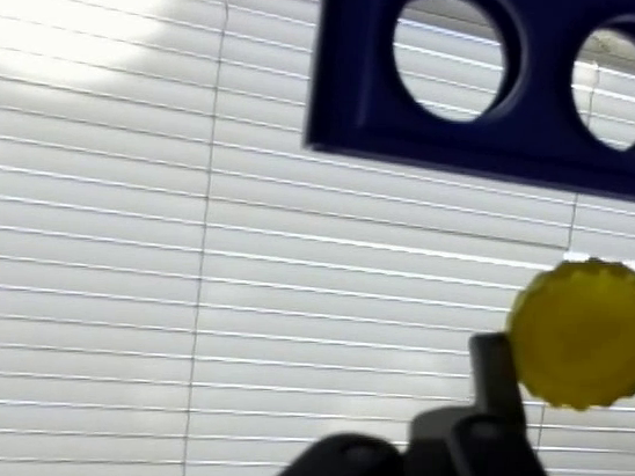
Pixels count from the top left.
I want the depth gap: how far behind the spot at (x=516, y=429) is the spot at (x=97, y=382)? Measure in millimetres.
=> 556 millimetres
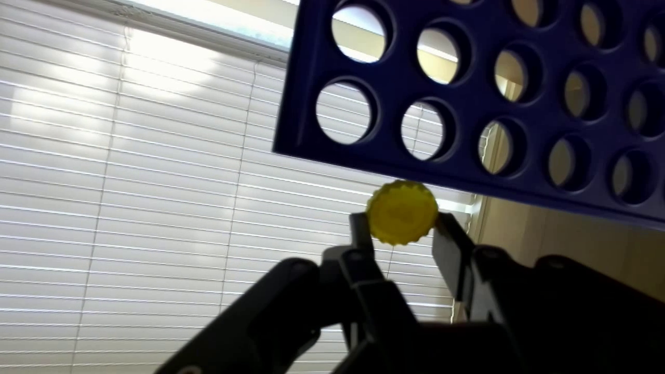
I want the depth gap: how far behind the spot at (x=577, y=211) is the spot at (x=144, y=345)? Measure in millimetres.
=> 455 millimetres
